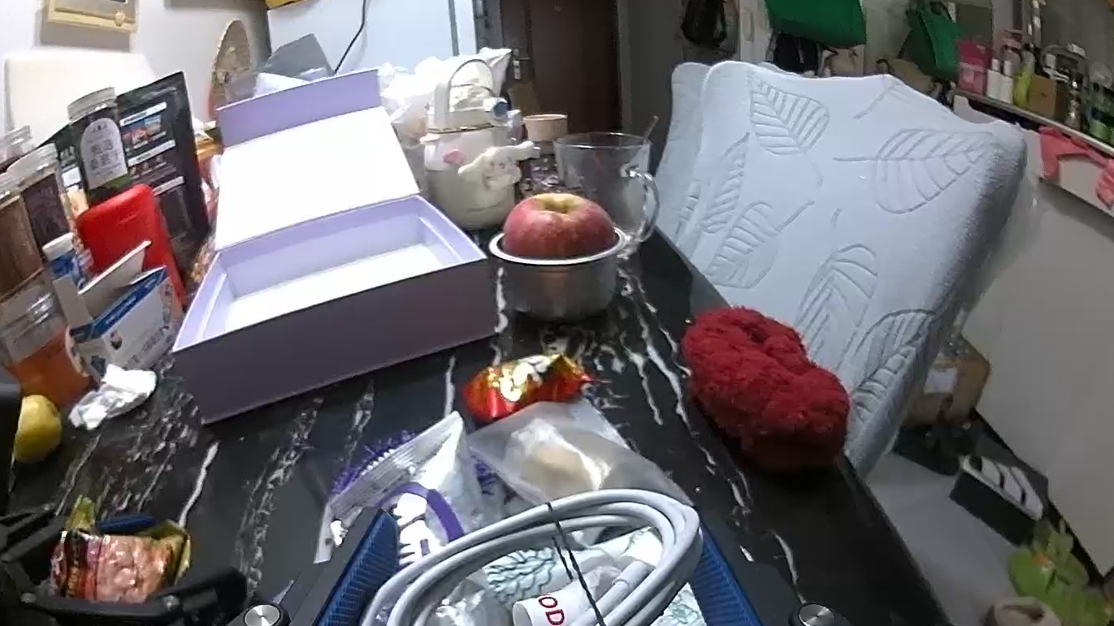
Width across the apple, please. (in mm)
=> 73mm.
